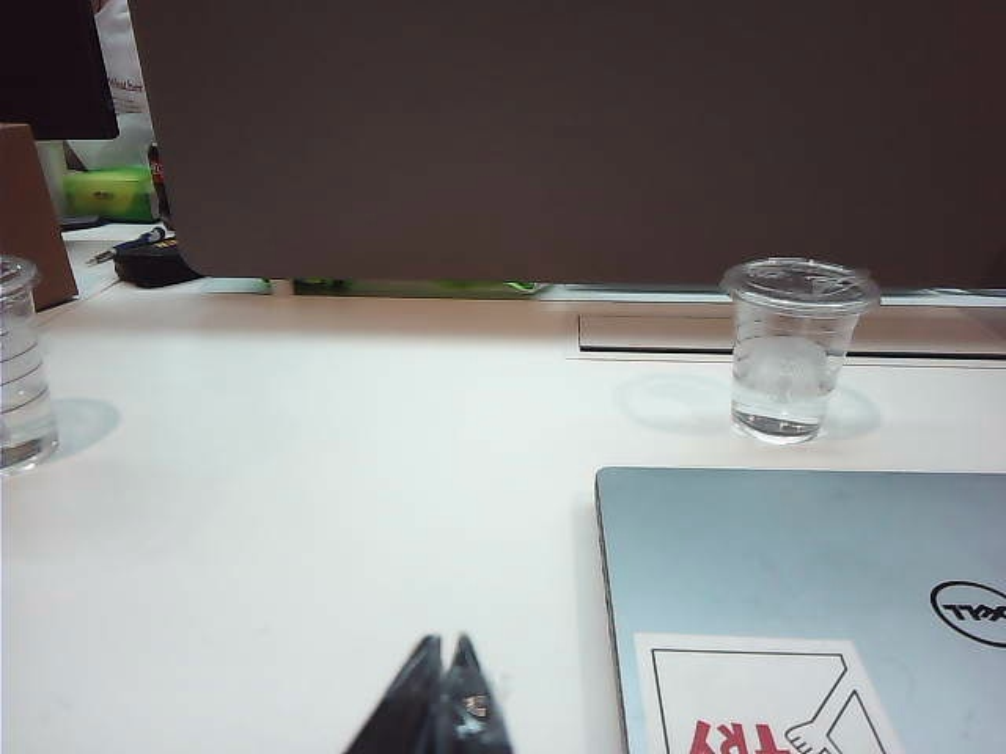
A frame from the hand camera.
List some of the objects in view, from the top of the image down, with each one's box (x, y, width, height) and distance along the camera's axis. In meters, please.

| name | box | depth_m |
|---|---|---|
| black monitor | [0, 0, 118, 140] | 0.815 |
| black monitor | [132, 0, 874, 287] | 0.664 |
| brown cardboard box | [0, 123, 77, 186] | 0.695 |
| green box | [64, 167, 93, 54] | 0.986 |
| black pouch | [113, 237, 90, 50] | 0.792 |
| clear plastic cup | [0, 256, 58, 220] | 0.456 |
| clear plastic cup | [721, 258, 159, 187] | 0.437 |
| silver laptop | [597, 468, 409, 286] | 0.312 |

